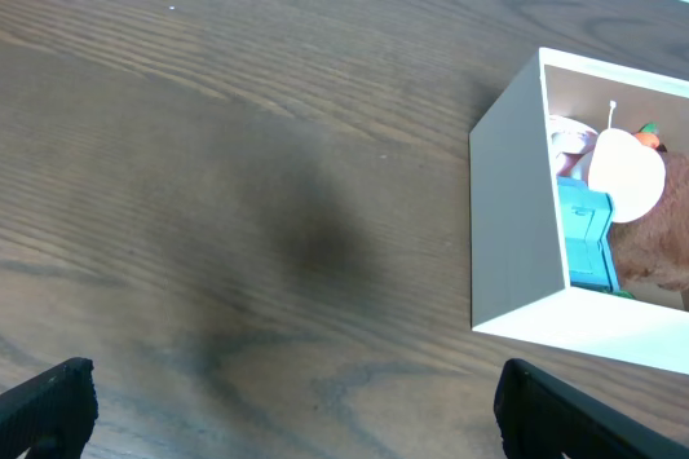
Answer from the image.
How far from the tips of my gripper is the brown plush? I need it in millimeters. Number only. -> 328
